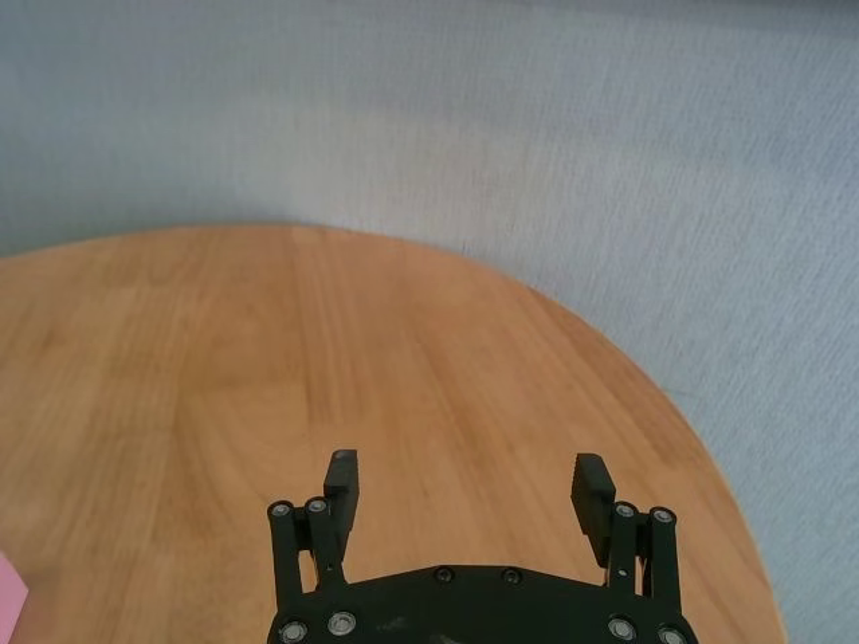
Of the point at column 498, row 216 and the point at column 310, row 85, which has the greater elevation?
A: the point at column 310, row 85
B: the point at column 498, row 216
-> A: the point at column 310, row 85
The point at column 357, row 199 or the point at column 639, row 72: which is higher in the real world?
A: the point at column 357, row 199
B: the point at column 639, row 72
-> B: the point at column 639, row 72
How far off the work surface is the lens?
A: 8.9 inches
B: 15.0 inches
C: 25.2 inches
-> A: 8.9 inches
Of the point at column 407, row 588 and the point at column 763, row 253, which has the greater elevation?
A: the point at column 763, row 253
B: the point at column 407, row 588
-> B: the point at column 407, row 588
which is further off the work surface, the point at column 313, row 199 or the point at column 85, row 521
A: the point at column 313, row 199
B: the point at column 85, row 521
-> A: the point at column 313, row 199
